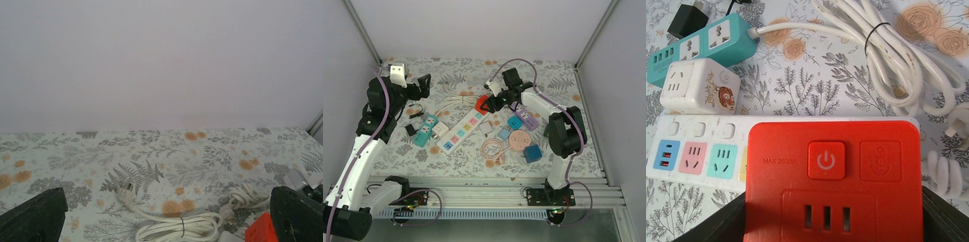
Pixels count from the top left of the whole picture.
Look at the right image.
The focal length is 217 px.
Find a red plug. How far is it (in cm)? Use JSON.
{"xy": [833, 172], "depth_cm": 6.8}
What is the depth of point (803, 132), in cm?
7.3
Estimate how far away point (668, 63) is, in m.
0.290
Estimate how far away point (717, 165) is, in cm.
22.1
